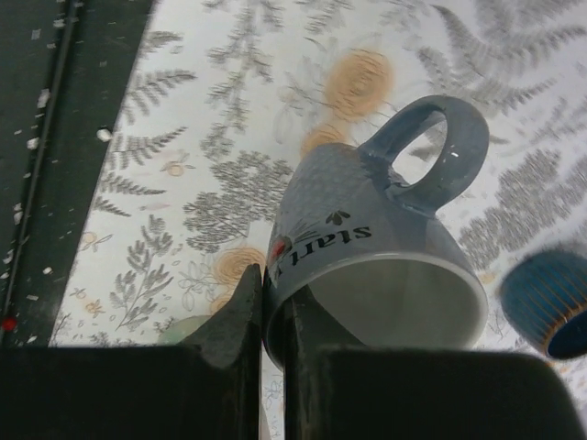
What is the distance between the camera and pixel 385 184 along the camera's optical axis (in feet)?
0.44

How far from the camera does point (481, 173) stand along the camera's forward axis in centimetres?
28.6

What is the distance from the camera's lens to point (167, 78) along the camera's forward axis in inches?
7.96

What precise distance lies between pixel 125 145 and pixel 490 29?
21.4cm

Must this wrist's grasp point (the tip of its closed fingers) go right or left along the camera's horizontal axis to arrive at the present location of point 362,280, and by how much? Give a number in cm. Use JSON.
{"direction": "right", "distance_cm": 3.4}

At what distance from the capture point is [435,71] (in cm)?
23.4

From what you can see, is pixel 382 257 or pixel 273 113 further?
pixel 273 113

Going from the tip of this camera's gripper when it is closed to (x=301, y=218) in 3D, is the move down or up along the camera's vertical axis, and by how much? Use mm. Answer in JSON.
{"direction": "up", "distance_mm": 20}

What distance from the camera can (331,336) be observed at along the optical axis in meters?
0.08

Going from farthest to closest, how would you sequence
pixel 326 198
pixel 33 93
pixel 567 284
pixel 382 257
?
pixel 567 284 → pixel 33 93 → pixel 326 198 → pixel 382 257

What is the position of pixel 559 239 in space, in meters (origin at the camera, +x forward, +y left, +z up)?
(0.348, -0.228, -0.017)

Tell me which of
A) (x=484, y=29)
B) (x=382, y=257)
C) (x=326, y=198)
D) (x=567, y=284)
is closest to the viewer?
(x=382, y=257)

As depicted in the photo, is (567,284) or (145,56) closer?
(145,56)

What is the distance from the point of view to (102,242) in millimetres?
249

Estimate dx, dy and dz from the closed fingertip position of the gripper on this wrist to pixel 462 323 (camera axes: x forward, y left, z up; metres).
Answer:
(-0.012, -0.065, -0.015)

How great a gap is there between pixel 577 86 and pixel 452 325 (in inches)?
8.46

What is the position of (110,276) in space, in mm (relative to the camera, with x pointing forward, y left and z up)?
(266, 126, -39)

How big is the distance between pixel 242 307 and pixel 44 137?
17.3 cm

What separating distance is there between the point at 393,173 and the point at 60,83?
0.550 ft

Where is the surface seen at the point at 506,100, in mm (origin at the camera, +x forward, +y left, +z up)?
(256, -134, 76)

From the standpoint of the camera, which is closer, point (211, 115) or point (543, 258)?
point (211, 115)

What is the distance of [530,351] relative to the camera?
452 mm

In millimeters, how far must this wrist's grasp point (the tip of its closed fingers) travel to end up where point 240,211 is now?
116

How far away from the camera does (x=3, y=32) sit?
0.17 meters

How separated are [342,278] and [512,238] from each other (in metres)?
0.24

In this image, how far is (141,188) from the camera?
9.21 inches

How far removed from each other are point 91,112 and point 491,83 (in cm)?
23.2
